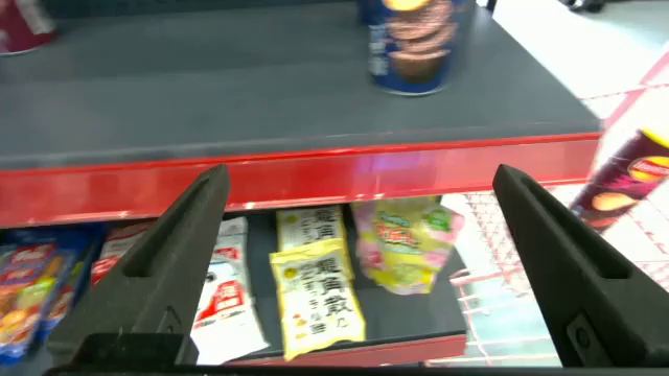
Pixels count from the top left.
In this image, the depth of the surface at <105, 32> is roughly 39 cm.
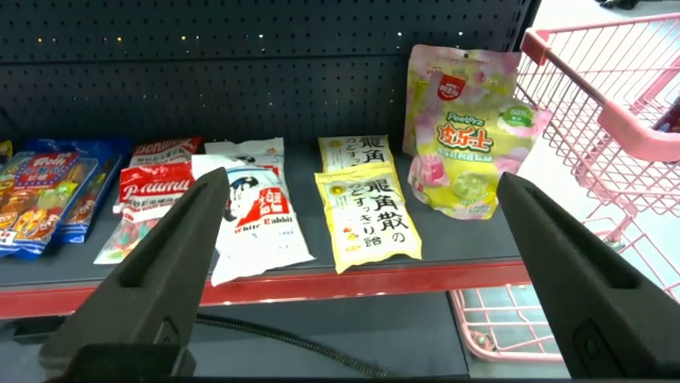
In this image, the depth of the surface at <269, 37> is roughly 52 cm.
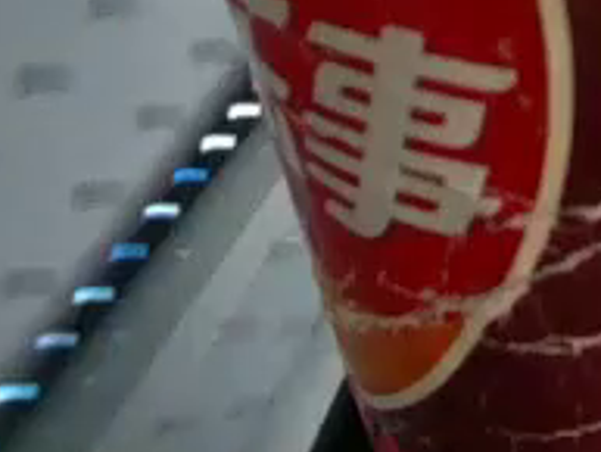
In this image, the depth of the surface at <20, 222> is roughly 18 cm.
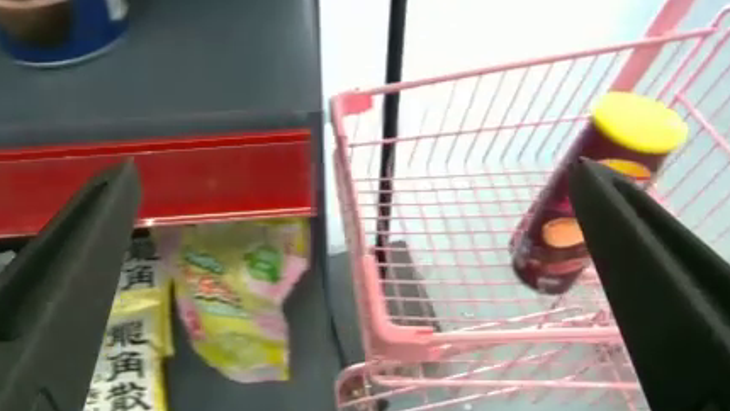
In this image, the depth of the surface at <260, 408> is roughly 54 cm.
